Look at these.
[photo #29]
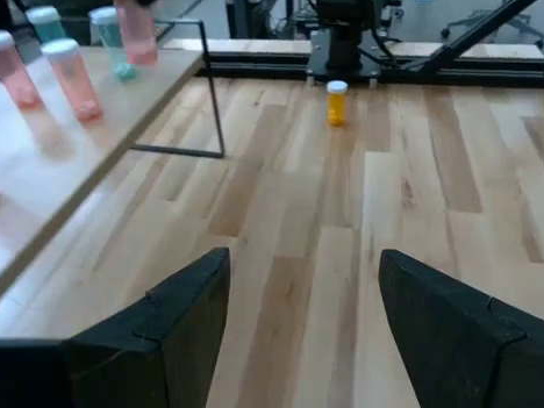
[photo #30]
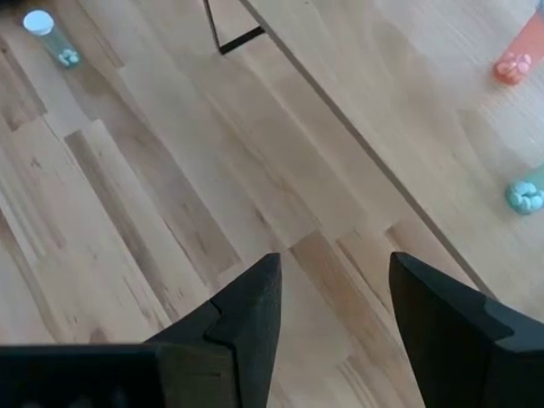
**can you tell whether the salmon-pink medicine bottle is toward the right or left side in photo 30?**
right

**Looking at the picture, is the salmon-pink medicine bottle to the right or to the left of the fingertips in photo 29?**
left

